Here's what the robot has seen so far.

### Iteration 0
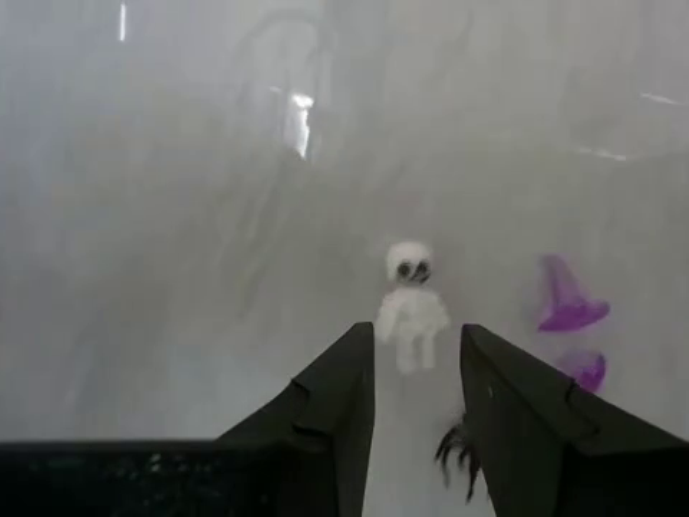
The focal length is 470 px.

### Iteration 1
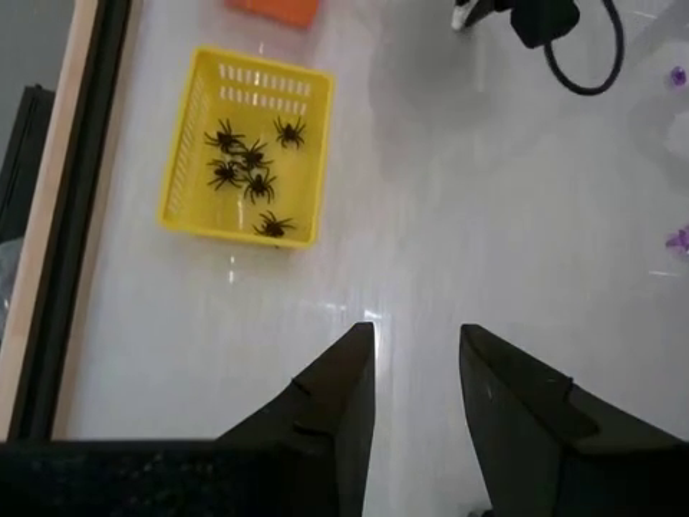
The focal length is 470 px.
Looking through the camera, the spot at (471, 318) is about 16.6 inches away.
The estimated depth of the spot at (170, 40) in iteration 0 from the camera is 4.3 inches.
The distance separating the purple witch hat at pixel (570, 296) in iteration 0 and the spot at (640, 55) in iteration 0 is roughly 3.1 inches.
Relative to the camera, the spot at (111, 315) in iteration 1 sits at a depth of 14.4 inches.
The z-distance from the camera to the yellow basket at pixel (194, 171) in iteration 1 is 15.5 inches.
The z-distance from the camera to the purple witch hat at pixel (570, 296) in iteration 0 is 5.6 inches.
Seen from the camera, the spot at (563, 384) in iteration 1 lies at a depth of 2.8 inches.
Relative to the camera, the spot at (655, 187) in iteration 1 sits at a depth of 19.6 inches.
